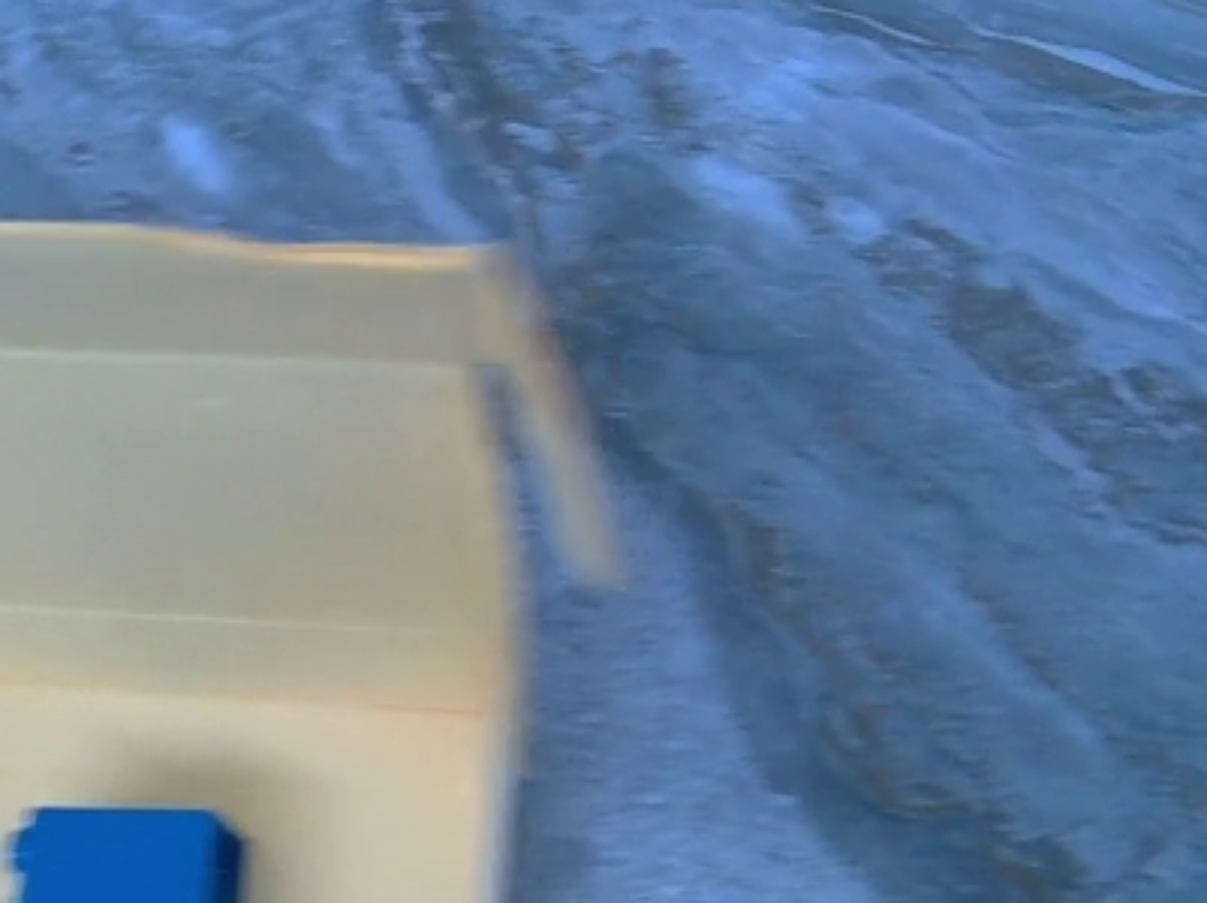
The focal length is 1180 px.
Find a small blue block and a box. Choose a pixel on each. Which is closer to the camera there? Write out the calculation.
Small blue block: at (130, 889), depth ~ 23.0 cm
Box: at (97, 513), depth ~ 19.2 cm
Compare the depths: 19.2 < 23.0
Closer to the camera: box
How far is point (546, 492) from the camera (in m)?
0.29
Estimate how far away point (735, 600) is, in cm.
28.3
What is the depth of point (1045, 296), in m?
0.31
